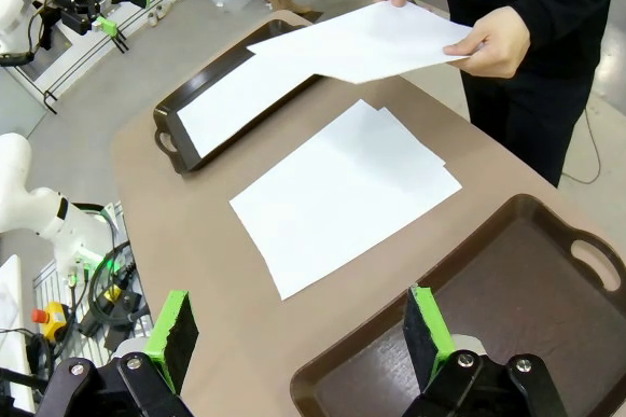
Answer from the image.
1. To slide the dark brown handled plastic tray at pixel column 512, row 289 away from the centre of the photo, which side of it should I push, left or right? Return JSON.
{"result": "left"}
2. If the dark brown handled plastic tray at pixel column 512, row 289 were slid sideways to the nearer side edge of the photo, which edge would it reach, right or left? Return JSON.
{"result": "right"}
